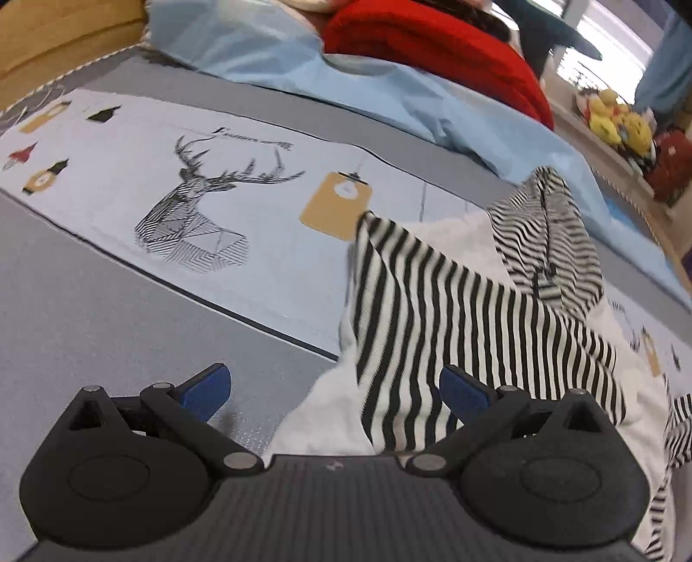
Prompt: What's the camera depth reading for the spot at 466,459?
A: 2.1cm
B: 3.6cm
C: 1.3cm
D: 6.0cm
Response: D: 6.0cm

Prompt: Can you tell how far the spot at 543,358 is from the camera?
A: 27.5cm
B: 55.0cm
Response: A: 27.5cm

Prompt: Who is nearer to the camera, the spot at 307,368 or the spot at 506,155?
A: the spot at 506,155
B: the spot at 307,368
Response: B: the spot at 307,368

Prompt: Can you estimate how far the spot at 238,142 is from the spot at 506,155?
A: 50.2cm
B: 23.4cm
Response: A: 50.2cm

